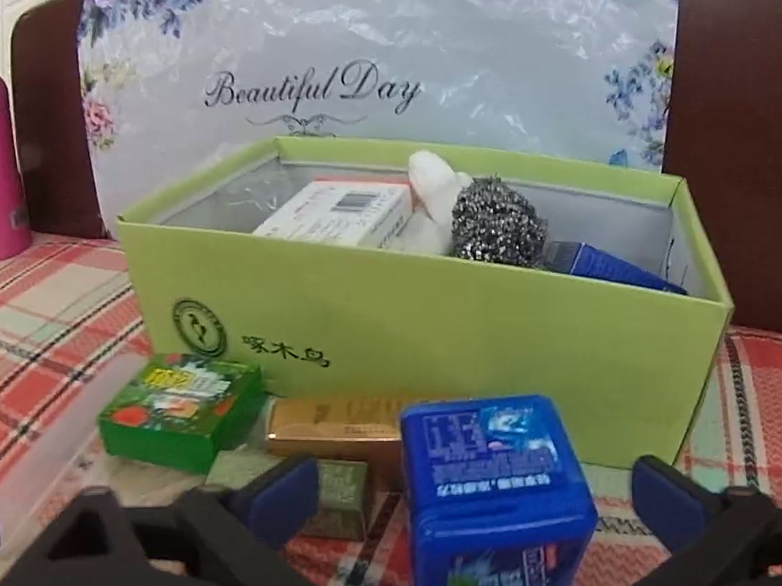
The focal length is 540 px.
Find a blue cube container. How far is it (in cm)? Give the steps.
Position in the image: (497, 497)
Endpoints: (407, 508), (591, 494)
Span in pixels = sqrt((591 - 407)^2 + (508 - 494)^2) = 185 px
True span: about 5.3 cm
Distance from the camera = focal length * true span / span in pixels = 540 * 5.3 / 185 = 15.5 cm
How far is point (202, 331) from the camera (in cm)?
23.6
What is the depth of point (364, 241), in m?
0.248
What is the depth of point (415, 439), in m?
0.161
